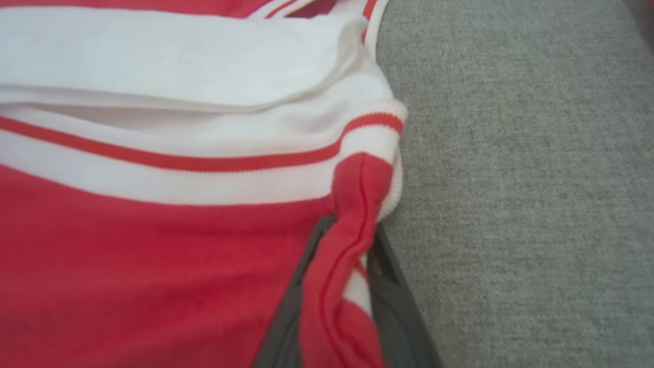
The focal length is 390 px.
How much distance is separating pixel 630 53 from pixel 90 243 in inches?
6.98

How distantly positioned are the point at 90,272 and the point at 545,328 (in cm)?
10.7

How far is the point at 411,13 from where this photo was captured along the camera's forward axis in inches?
5.97

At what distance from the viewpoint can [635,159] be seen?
0.099 meters

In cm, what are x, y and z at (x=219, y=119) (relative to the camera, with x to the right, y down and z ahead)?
(-3.0, -1.8, 11.3)

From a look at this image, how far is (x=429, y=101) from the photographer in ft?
0.395

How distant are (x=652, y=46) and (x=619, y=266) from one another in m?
0.094

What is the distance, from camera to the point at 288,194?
10.0 cm

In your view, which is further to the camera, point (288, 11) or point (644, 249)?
point (288, 11)

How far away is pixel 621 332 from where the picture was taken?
0.246ft

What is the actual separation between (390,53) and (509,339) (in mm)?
101

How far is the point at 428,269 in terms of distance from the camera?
0.089 m

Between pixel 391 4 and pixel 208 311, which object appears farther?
pixel 391 4

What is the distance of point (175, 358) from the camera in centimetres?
8.6

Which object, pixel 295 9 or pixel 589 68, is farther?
pixel 295 9

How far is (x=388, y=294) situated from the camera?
7.1 centimetres

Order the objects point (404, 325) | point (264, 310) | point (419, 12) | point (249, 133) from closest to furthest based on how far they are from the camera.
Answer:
point (404, 325), point (264, 310), point (249, 133), point (419, 12)

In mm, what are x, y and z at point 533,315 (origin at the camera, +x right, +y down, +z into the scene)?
(46, 29, 80)

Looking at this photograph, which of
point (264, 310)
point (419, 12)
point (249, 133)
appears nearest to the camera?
point (264, 310)

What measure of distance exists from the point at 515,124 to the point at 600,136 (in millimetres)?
24

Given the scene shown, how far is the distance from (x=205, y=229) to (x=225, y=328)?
27 millimetres

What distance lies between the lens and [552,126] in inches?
4.29

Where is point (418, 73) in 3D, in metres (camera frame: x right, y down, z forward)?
(0.030, -0.036, 0.129)
